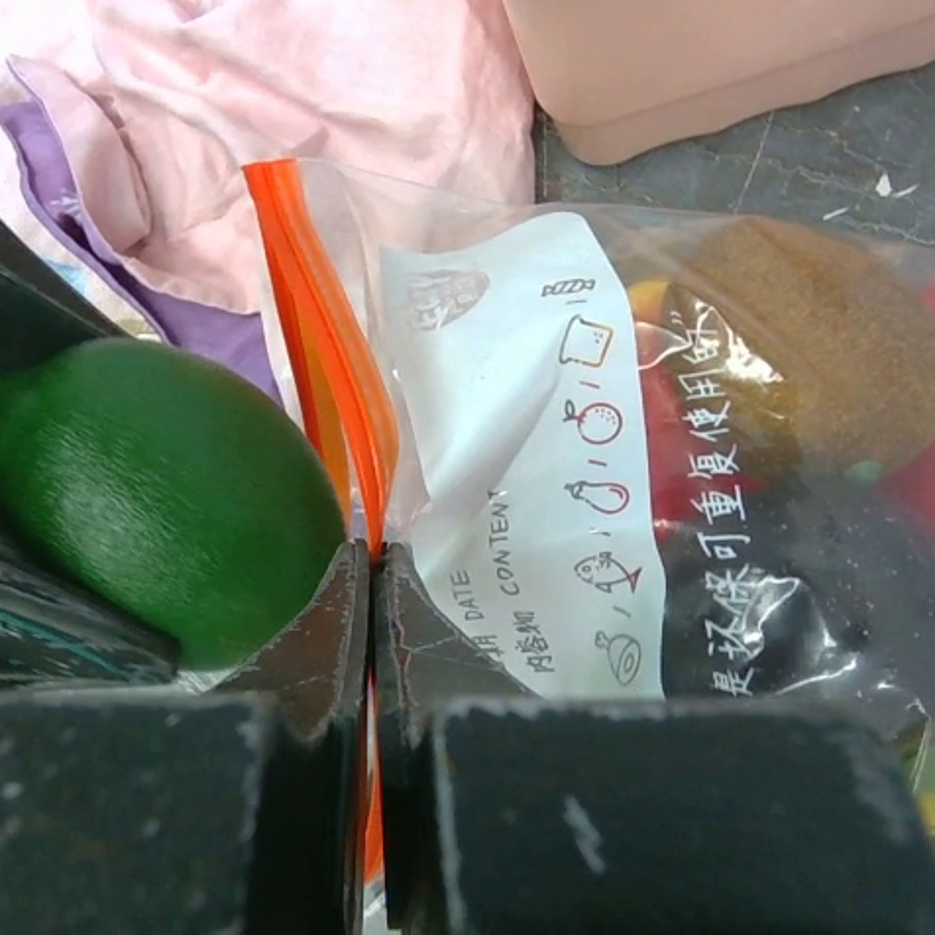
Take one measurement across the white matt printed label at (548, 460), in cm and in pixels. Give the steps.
Actual size: about 4.5 cm
Opposite edges: (423, 476), (648, 449)
Size in the image = sqrt((648 - 423)^2 + (476 - 449)^2) = 227 px
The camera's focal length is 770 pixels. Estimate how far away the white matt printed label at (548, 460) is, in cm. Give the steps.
Depth = focal length * actual size / size in the image = 770 * 4.5 / 227 = 15.3 cm
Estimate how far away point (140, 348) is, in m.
0.17
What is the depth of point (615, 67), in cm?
22.6
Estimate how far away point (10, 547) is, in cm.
15.6
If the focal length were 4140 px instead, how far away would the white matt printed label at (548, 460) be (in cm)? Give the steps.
Depth = focal length * actual size / size in the image = 4140 * 4.5 / 227 = 82.1 cm
